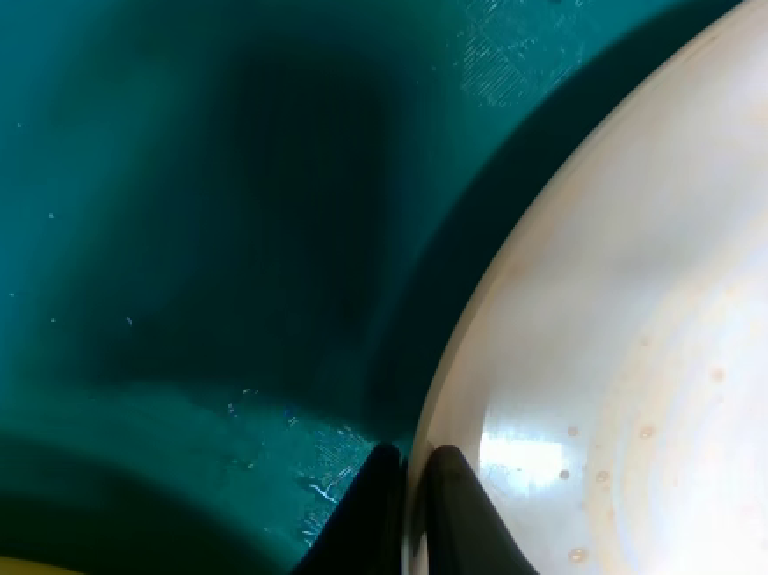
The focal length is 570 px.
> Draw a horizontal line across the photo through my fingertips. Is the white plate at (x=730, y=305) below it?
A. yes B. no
B
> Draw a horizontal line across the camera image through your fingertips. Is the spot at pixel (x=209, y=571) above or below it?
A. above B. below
B
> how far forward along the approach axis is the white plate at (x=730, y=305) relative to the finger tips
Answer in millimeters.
15 millimeters
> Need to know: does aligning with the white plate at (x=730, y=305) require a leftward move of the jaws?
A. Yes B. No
B
